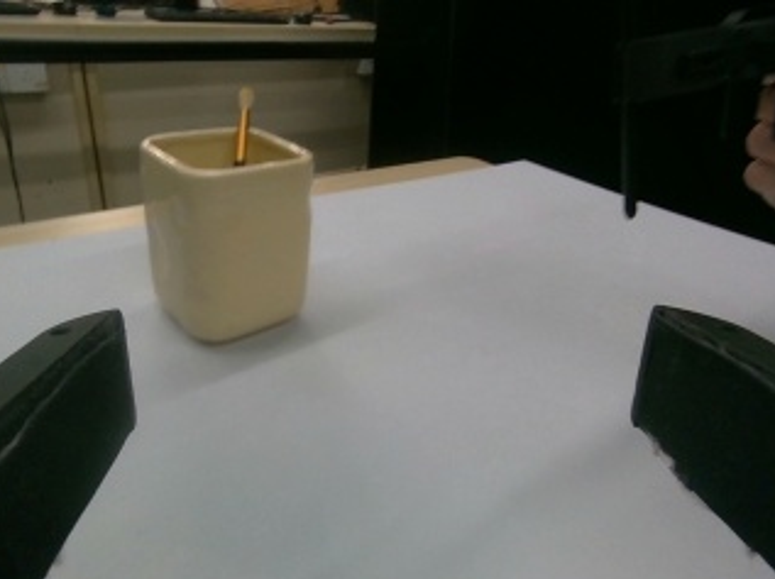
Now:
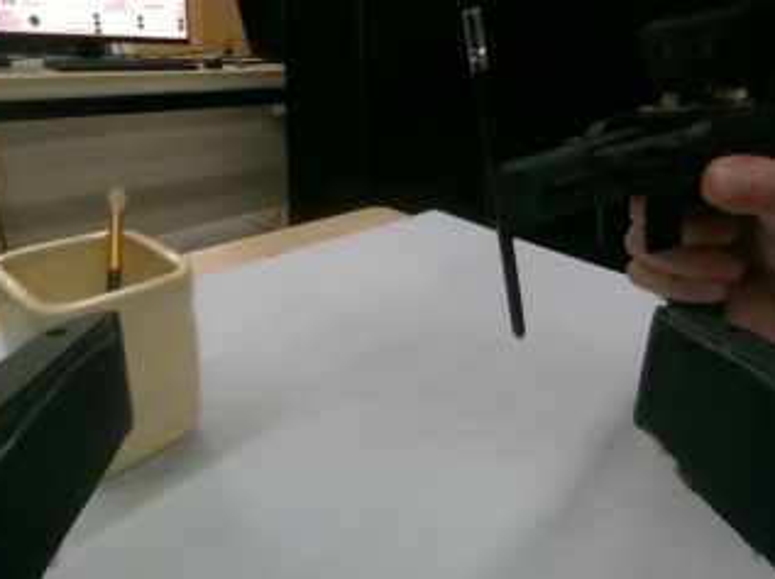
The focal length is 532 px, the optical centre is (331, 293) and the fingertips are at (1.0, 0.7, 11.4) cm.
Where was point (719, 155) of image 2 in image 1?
out of view
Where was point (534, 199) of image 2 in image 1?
[666, 67]
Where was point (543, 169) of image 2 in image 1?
[679, 41]
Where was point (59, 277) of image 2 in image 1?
[198, 157]
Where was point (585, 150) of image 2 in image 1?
[725, 27]
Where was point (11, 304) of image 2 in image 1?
[160, 169]
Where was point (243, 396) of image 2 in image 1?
[343, 294]
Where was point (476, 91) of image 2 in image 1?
out of view
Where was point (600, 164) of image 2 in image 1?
[740, 37]
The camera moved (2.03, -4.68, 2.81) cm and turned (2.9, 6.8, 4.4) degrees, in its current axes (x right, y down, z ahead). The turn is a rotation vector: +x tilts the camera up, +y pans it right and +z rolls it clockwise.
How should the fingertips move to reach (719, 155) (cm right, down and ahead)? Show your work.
Match in image 1: out of view, so can't triangulate
Depth ≈ 20.1 cm
Right of the camera ≈ 14.9 cm
Down from the camera ≈ -5.3 cm
From the fingertips = (right, down, depth) − fingertips = (14.9, -5.3, 20.1) − (1.0, 0.7, 11.4) = (13.9, -6.0, 8.7) cm
If I closed now, would that point be between the fingertips? no
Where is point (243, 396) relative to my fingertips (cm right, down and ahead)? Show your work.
Match in image 1: (343, 294)
Lens distortion: small
Without the rotation = (343, 294) rotated by (-2.9, -6.8, -4.4) degrees = (281, 323)
Disparity in y = 323 − 396 = -73 px
Pixels from centre = 323 − 293 = 30 px
Depth = (focal length × move down − pixels from centre × move ahead) / disparity = (532 × (-4.68) − 30 × 2.81) / (-73) = (-2489.76 − 84.3) / (-73) = -2574.06 / (-73) = 35.3 cm
Right of the camera = (x − centre x) × depth / focal length = (243 − 331) × 35.3 / 532 = -5.8 cm
Down from the camera = (y − centre y) × depth / focal length = (396 − 293) × 35.3 / 532 = 6.8 cm
From the fingertips = (right, down, depth) − fingertips = (-5.8, 6.8, 35.3) − (1.0, 0.7, 11.4) = (-6.8, 6.1, 23.9) cm
If I closed now, would that point be between the fingertips? no
